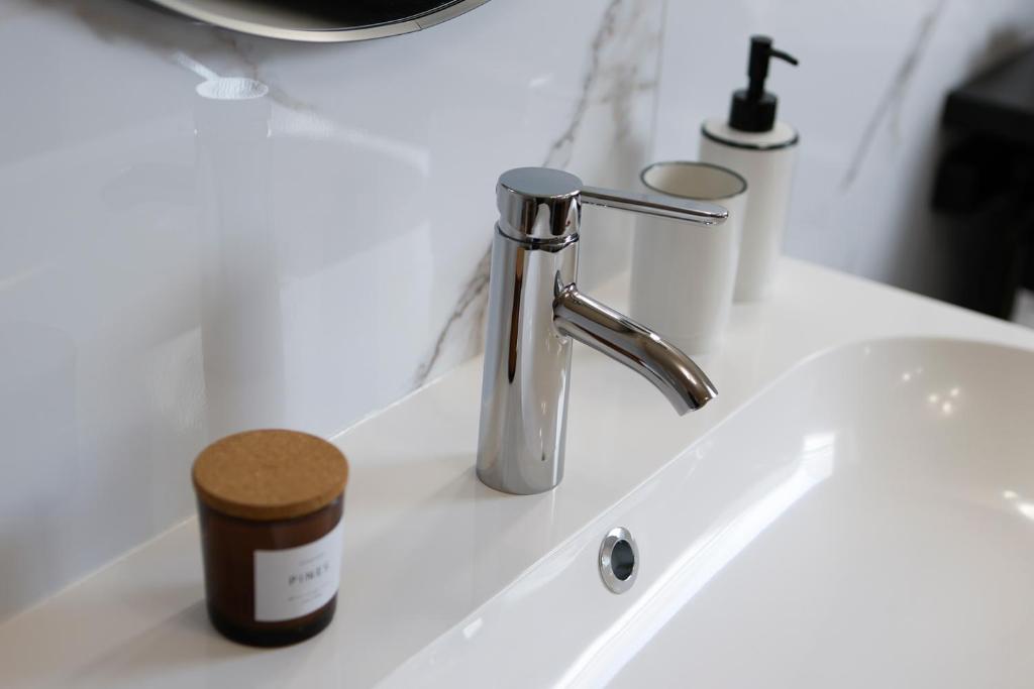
line length the dispenser nozzle at column 755, row 92 to the soap dispenser at column 757, row 166 (centimetres) = 4.9
real distance the amber glass jar at column 271, row 533 to the cork lid at column 270, row 475 (centimetres) = 3.0
sensor-to-soap dispenser at column 757, row 166 distance (centimetres) = 113.3
depth of the white ceramic tumbler at column 687, row 256 (centimetres) = 105.3
the spot at column 181, row 325 distance from viewpoint (centimetres) = 85.3
the dispenser nozzle at column 755, row 92 camera range (centimetres) = 113.1
